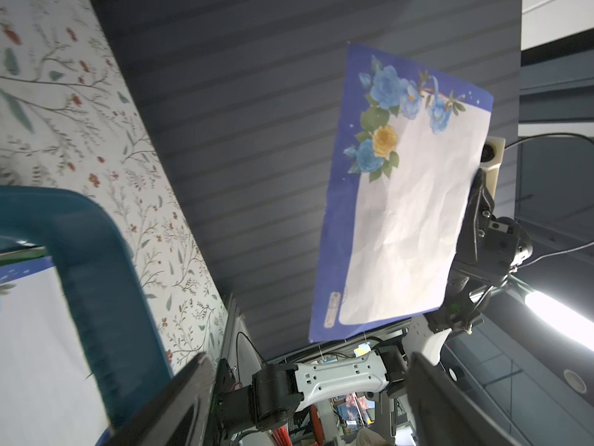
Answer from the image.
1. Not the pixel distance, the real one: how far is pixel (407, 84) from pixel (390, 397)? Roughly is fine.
51 centimeters
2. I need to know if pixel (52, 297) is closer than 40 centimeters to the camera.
yes
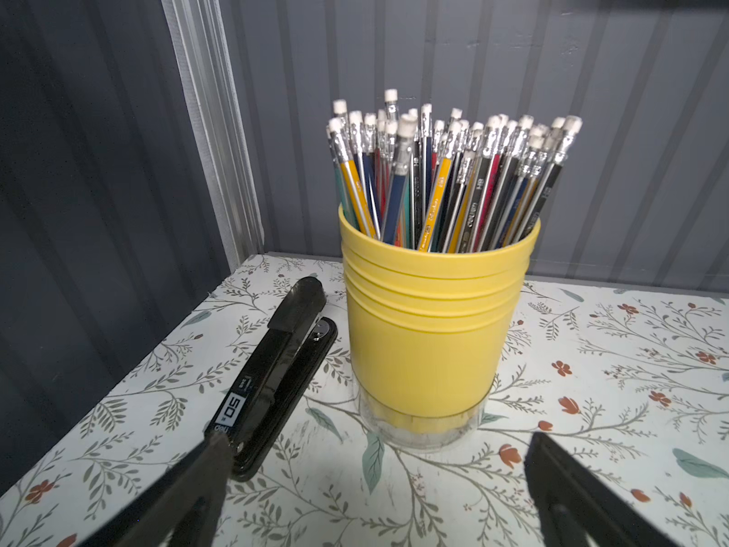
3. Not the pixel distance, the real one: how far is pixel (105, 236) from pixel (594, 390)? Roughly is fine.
45 centimeters
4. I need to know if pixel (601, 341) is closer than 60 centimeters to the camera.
yes
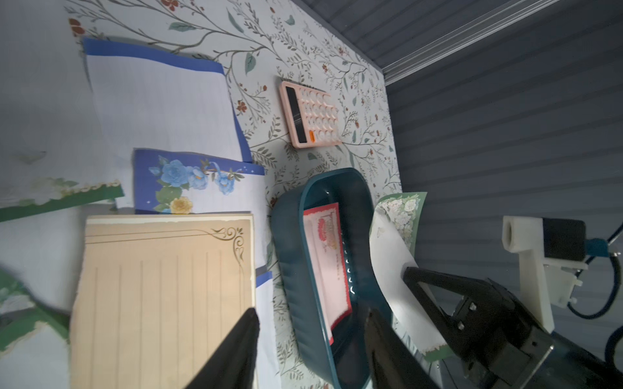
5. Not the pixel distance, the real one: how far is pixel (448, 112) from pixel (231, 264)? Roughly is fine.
68 centimeters
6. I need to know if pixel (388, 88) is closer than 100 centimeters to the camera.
yes
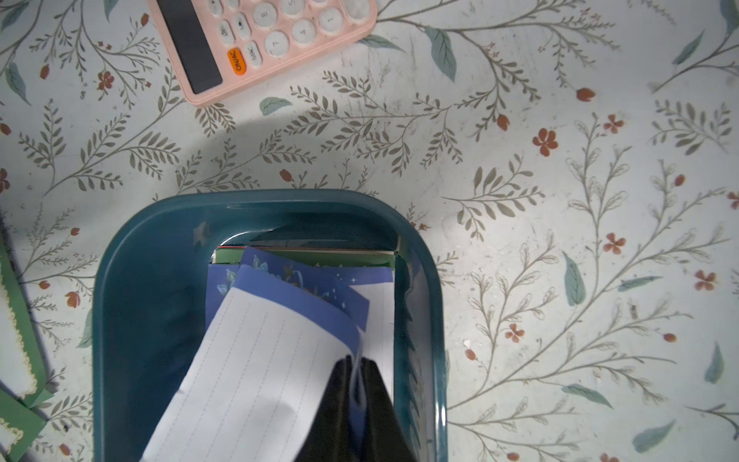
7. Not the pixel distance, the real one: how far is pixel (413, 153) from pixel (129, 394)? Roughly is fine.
21 centimeters
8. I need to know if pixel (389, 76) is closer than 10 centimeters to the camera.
no
